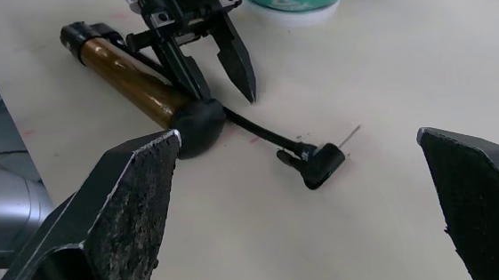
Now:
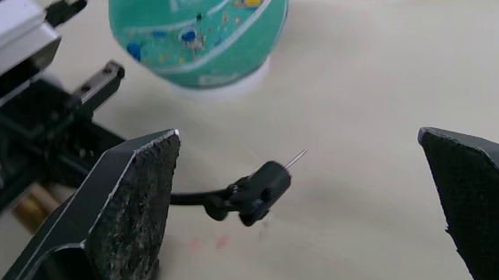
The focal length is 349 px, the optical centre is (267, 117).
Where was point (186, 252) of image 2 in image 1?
[225, 135]
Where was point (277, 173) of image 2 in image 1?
moved
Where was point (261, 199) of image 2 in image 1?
moved
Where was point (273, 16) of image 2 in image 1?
out of view
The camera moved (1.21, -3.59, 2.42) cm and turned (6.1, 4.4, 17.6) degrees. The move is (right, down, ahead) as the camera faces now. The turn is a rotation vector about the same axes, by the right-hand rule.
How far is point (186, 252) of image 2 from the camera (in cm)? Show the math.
Match in image 1: (225, 135)
Lens distortion: small
With the camera's turn undone = (225, 135) rotated by (-6.1, -4.4, -17.6) degrees = (211, 189)
Shift in y = 189 - 252 = -63 px
Pixels from centre = 189 - 117 = 72 px
Depth = (focal length * move down - pixels from centre * move ahead) / shift = (349 * (-3.59) - 72 * 2.42) / (-63) = (-1252.91 - 174.24) / (-63) = -1427.15 / (-63) = 22.7 cm
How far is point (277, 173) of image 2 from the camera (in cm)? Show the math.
Match in image 1: it moved, so can't triangulate
Depth: about 17.2 cm
